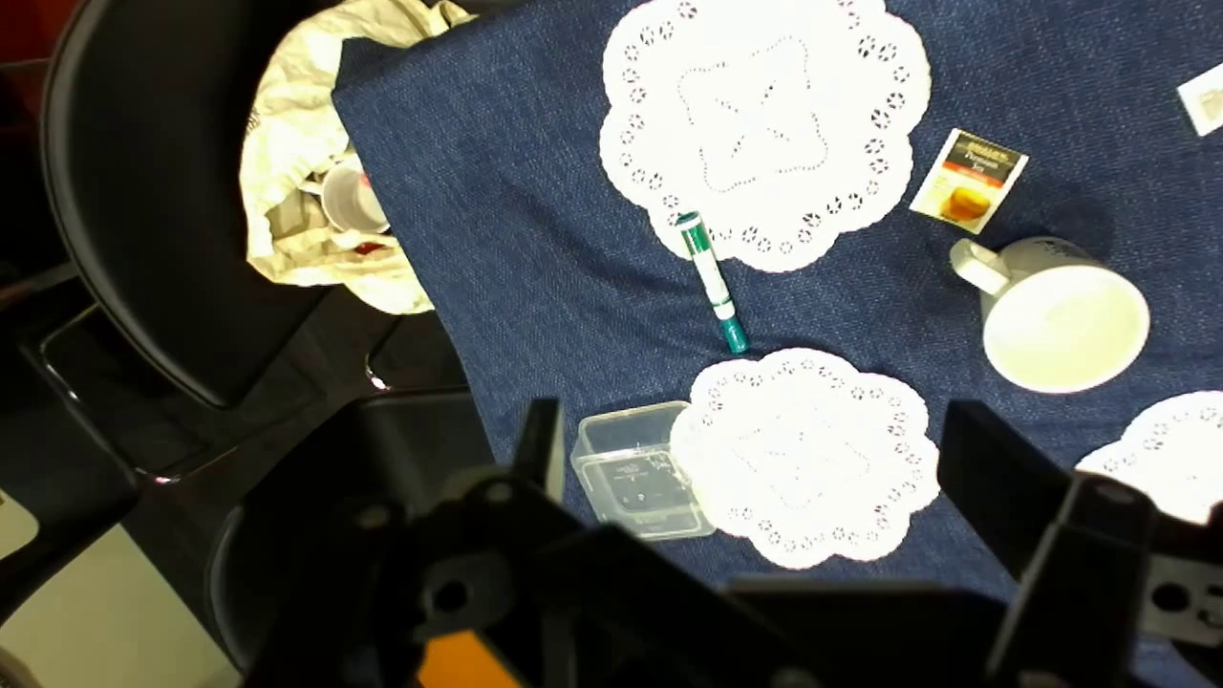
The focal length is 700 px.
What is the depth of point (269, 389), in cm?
183.7
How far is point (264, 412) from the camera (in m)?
1.879
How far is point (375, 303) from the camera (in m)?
0.894
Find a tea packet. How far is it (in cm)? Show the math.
Location: (970, 182)
Endpoints: (934, 163), (1002, 200)
Size in pixels = √((1002 - 934)² + (200 - 163)²) = 77 px
Real size ≈ 5.8 cm
Depth = focal length · real size / size in pixels = 700 · 5.8 / 77 = 52.7 cm
